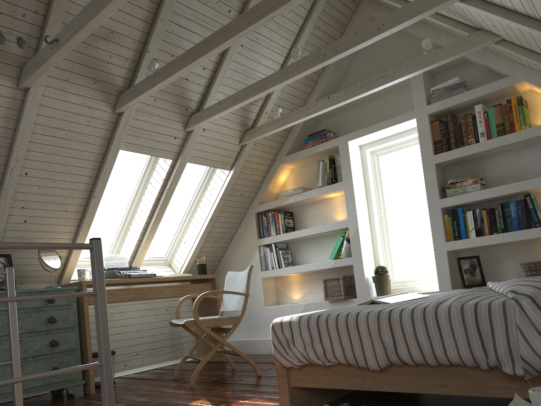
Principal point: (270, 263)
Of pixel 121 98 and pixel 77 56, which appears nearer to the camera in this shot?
pixel 77 56

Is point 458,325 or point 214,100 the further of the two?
point 214,100

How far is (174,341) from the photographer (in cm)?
453

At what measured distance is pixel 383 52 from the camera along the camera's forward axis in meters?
3.92

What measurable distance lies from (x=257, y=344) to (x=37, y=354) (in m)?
2.07

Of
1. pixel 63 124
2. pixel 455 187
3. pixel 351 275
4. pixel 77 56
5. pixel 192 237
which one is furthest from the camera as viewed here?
pixel 192 237

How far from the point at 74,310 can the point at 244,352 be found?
188 centimetres

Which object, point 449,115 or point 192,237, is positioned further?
point 192,237

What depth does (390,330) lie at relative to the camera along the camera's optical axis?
1683 millimetres

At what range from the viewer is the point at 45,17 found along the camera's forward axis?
8.22 feet

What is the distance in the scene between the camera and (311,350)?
75.2 inches

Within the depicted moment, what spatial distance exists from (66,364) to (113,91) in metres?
1.83

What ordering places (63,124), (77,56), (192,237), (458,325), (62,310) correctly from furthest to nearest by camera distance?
(192,237)
(62,310)
(63,124)
(77,56)
(458,325)

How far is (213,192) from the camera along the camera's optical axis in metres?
4.30

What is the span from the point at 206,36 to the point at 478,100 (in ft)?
6.45

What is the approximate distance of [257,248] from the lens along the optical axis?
4.62 metres

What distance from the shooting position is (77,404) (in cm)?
297

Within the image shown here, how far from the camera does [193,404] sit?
256 centimetres

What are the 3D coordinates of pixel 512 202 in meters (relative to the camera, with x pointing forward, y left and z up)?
(3.22, -1.68, 0.42)

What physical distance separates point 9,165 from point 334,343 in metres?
2.31

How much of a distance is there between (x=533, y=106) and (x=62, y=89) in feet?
10.2

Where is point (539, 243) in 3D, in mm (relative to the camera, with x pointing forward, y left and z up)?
(3197, -1848, 134)

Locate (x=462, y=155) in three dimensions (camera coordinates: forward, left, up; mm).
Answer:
(3325, -1371, 771)
